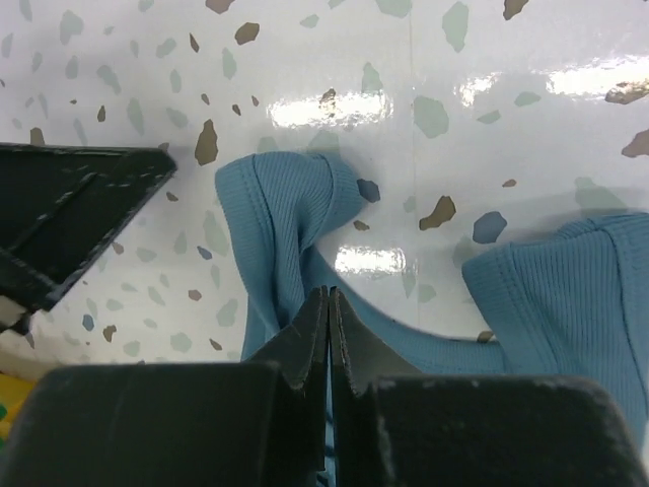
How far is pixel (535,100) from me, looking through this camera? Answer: 15.1 cm
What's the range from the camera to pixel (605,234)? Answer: 13.7 cm
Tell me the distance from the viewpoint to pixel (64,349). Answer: 32.8 cm
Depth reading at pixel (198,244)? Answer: 23.7 cm
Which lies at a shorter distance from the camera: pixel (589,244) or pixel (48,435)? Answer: Pixel (48,435)
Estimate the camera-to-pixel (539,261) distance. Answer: 14.3 cm
